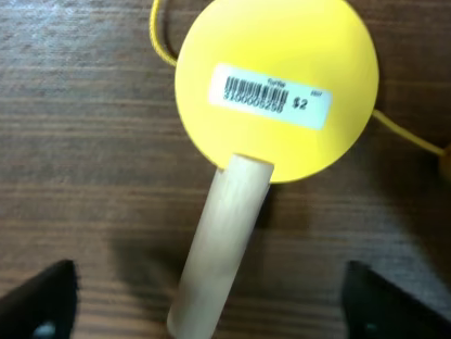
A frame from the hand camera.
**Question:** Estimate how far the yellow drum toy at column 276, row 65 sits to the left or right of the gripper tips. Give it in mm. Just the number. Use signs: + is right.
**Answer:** 17

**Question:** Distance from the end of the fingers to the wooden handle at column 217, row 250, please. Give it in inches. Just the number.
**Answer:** 0.3

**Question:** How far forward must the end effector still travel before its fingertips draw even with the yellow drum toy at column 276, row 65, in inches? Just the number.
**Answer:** 0.6

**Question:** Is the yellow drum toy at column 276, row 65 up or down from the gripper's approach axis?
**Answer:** up

